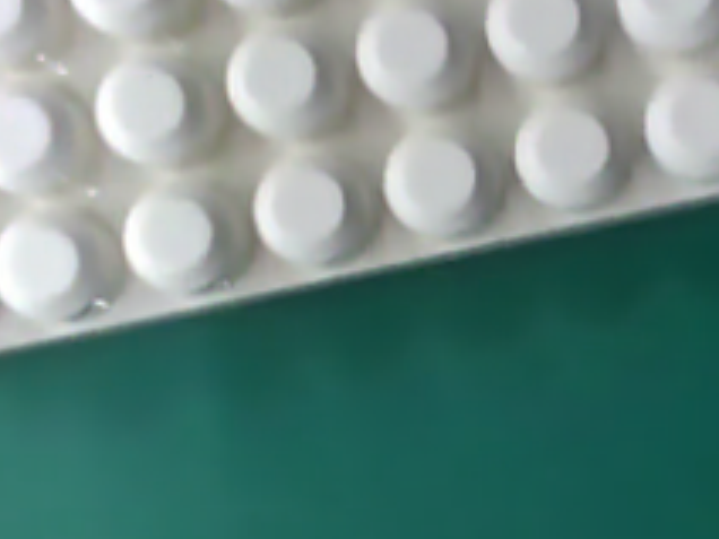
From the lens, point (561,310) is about 0.397 m away.
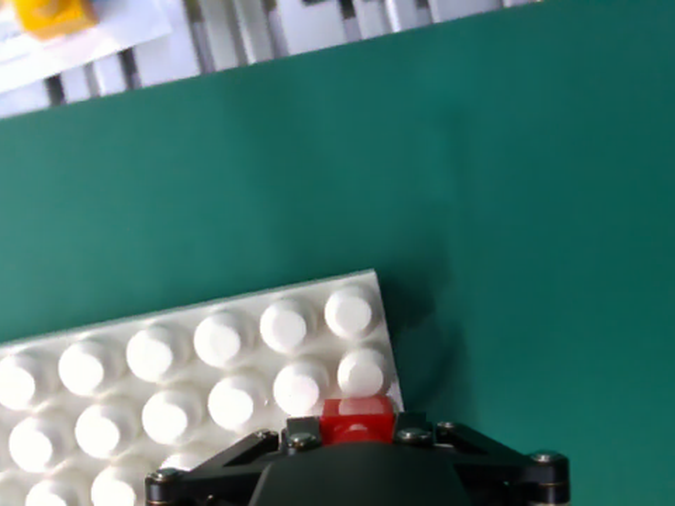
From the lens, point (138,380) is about 0.242 m away.
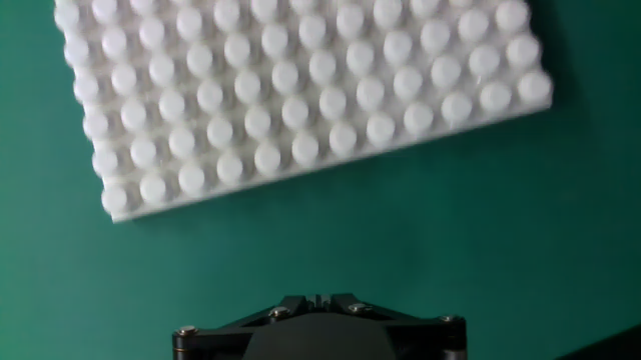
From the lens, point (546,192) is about 0.408 m away.
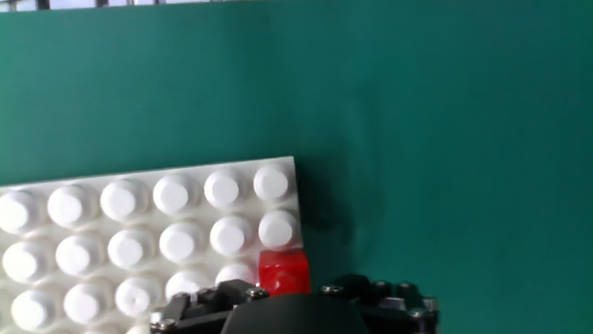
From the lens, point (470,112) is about 0.324 m away.
